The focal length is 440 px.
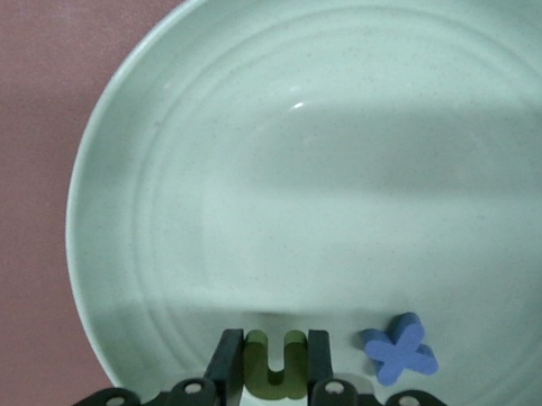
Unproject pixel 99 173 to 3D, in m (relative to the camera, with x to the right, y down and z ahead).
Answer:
(-0.057, -0.010, 0.149)

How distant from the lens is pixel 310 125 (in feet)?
0.504

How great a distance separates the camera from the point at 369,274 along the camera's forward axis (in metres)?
0.164

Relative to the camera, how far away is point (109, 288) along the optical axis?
0.535 feet

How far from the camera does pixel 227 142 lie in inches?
6.25

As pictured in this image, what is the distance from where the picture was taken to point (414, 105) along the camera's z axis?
0.482ft

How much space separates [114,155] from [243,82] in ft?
0.164

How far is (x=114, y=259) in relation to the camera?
16.3 centimetres

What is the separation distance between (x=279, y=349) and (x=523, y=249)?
10.1 cm

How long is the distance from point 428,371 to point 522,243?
0.060 meters

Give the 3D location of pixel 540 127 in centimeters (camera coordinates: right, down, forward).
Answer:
(9.1, -2.6, 14.1)

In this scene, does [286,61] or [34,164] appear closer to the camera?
[286,61]

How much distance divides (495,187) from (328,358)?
0.084 metres

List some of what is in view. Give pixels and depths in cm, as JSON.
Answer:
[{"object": "green plate", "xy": [141, 158], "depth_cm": 15.6}, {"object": "blue cross", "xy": [399, 349], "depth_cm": 16.3}]

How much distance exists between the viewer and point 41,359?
0.198m

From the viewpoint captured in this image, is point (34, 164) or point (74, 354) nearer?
point (34, 164)

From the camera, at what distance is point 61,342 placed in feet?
0.639

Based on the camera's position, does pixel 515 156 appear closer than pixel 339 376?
Yes
